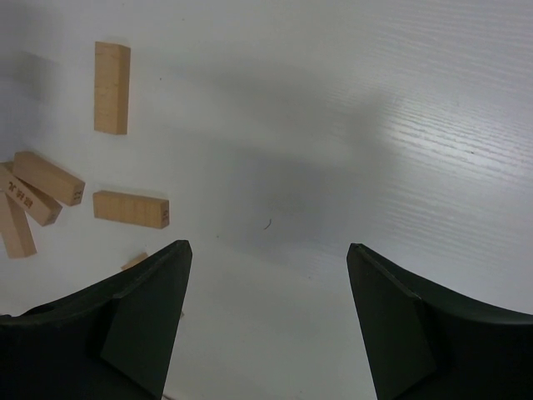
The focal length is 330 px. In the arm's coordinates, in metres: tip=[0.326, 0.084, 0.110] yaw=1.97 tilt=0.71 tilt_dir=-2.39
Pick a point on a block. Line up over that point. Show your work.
Block: pixel (112, 57)
Spot straight below the gripper: (311, 201)
Gap right in the picture: about -0.166 m
Gap up in the picture: about 0.118 m
Picture right, in the arm's axes = (cos(yaw), sin(yaw)) = (cos(1.97), sin(1.97)) = (-0.389, 0.921)
Picture up, in the arm's axes = (-sin(yaw), cos(yaw)) = (-0.921, -0.389)
Move = gap right * picture right + gap up * picture up = -0.166 * (-0.389, 0.921) + 0.118 * (-0.921, -0.389) = (-0.044, -0.199) m
Target = tip + move = (0.326, 0.084) + (-0.044, -0.199) = (0.282, -0.115) m
Distance to move = sqrt((-0.044)^2 + (-0.199)^2) = 0.204 m
Lined up before moving (within 0.02 m)? 0.204 >= 0.02, so no
